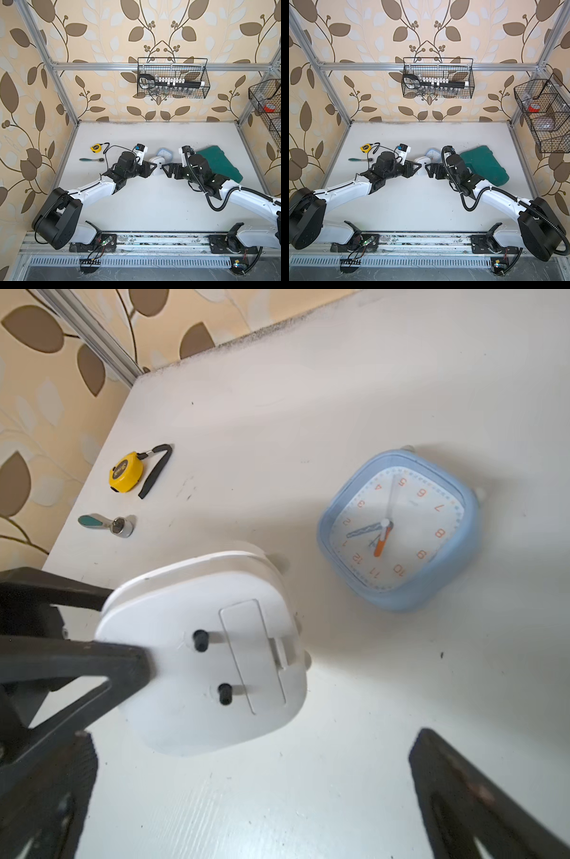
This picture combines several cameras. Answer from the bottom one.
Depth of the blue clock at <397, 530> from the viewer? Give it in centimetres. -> 22.8 cm
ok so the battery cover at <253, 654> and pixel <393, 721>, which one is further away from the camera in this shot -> pixel <393, 721>
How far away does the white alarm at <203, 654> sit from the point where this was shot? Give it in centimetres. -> 13.6 cm
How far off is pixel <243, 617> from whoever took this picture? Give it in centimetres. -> 13.2 cm
